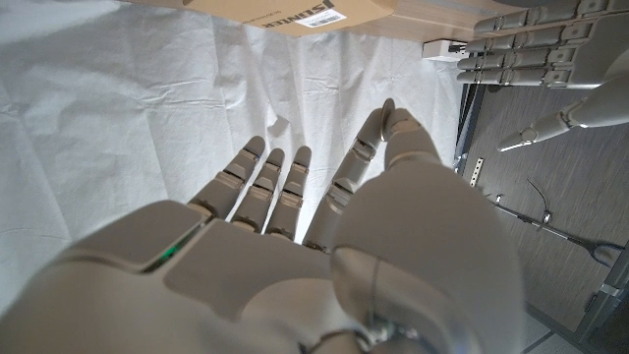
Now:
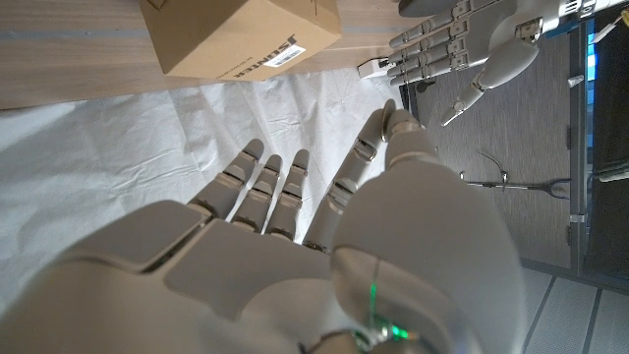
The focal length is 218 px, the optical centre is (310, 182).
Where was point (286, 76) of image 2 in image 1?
[339, 31]
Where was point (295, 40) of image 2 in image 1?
[332, 5]
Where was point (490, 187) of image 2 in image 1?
[525, 222]
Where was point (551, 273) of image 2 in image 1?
[551, 328]
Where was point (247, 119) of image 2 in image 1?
[283, 68]
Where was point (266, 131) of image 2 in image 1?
[300, 87]
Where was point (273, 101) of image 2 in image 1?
[317, 57]
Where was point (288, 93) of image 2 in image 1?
[335, 52]
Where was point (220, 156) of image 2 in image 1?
[247, 100]
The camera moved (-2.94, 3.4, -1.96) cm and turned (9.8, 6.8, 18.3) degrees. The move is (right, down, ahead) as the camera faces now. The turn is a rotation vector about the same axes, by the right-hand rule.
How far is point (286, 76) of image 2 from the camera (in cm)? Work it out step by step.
Same point in image 1: (339, 31)
Lens distortion: small, but non-square pixels can throw off triangulation
Depth by eye ≈ 70.8 cm
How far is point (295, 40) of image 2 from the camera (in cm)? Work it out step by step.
Same point in image 1: (332, 5)
Lens distortion: small, but non-square pixels can throw off triangulation
Depth by eye ≈ 23.8 cm
